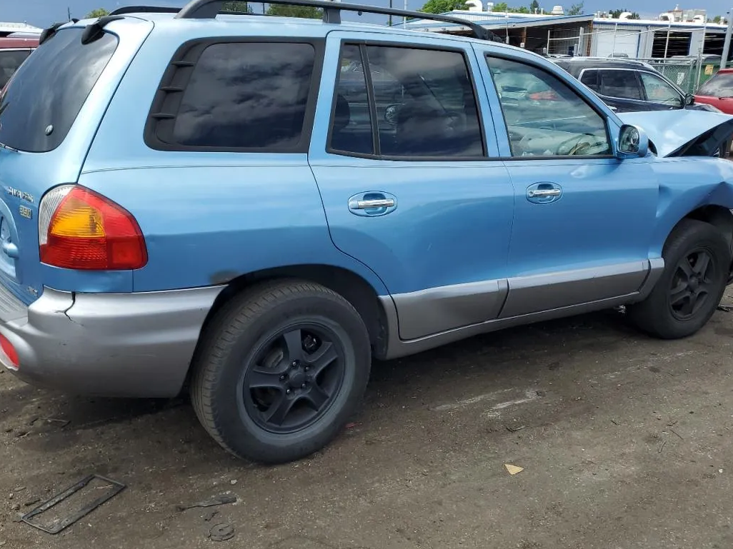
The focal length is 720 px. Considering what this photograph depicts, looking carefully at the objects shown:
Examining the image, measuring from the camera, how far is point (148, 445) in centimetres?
335

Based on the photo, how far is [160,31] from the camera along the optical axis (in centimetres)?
282

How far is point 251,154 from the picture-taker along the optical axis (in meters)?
2.92

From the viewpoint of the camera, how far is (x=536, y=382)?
417 centimetres

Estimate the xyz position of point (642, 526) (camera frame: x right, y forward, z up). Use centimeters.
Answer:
(109, 286, -100)

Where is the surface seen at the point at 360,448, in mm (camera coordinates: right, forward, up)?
(-28, 3397, -819)

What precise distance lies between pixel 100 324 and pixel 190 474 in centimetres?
89

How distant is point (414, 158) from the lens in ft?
11.1

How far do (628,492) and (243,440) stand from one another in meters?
1.65

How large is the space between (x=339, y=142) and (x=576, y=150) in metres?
1.59

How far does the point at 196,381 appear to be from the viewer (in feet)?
9.66

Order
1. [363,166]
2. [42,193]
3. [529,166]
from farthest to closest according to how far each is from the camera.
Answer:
1. [529,166]
2. [363,166]
3. [42,193]

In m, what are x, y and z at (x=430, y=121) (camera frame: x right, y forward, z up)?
(0.32, 3.52, 0.76)

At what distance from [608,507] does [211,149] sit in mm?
2178

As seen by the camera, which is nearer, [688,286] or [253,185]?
[253,185]

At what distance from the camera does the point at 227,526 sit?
9.23ft

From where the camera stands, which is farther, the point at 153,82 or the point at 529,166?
the point at 529,166

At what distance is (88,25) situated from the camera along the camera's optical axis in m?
3.13

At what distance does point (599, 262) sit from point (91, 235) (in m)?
2.81

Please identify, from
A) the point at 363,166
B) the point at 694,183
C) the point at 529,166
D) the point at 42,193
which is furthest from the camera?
the point at 694,183

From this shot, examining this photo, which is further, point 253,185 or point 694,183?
point 694,183

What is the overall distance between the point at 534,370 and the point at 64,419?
262 cm

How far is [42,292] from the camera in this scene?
2.70 m
